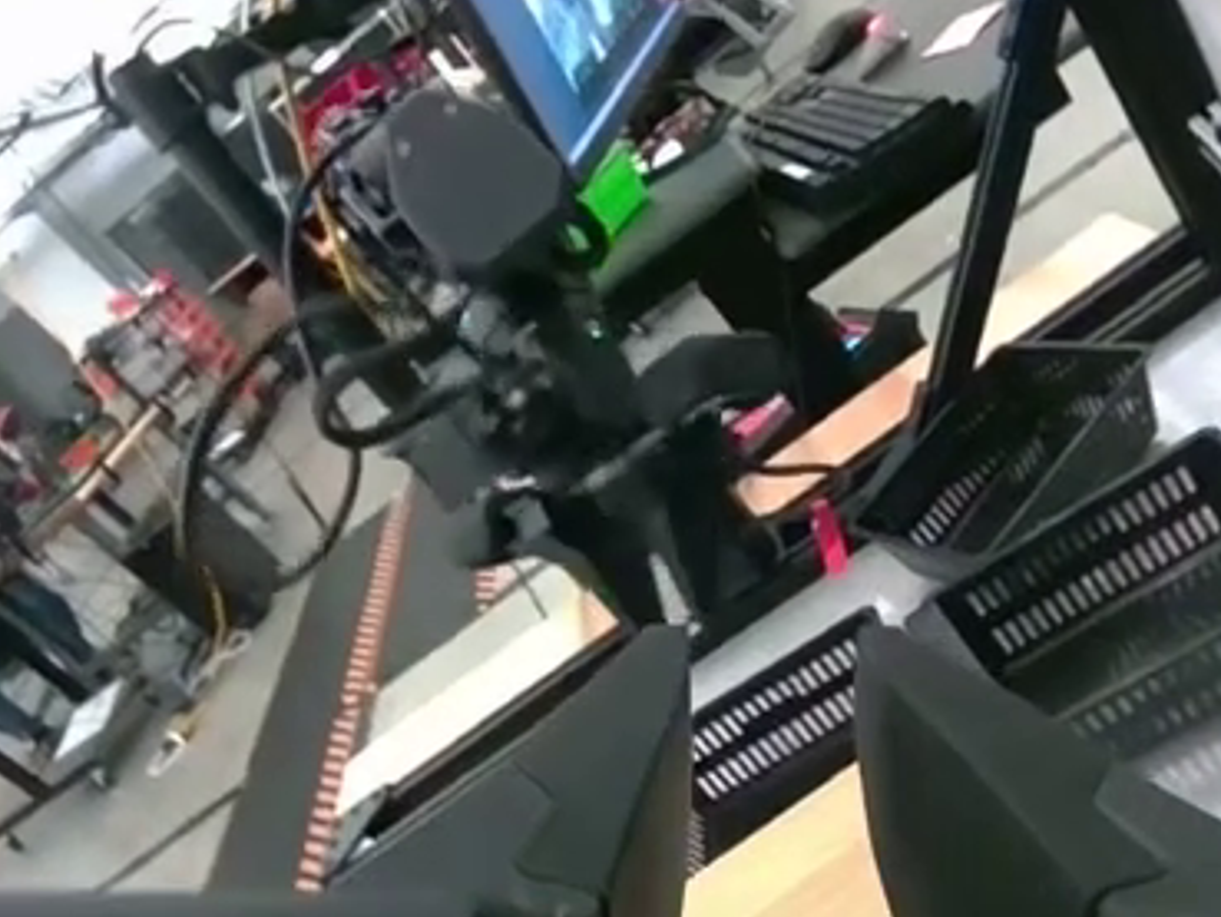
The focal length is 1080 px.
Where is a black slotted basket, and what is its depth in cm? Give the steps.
Position in the image: (1156, 607)
Edge pixels: (1079, 504), (1206, 714)
Apparent span = √((1206 − 1079)² + (714 − 504)²) = 245 px
Real span ≈ 11.1 cm
Distance = focal length × real span / apparent span = 1080 × 11.1 / 245 = 48.9 cm
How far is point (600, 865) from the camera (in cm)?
6.1
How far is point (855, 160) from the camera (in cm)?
94.0
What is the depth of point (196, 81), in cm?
92.7
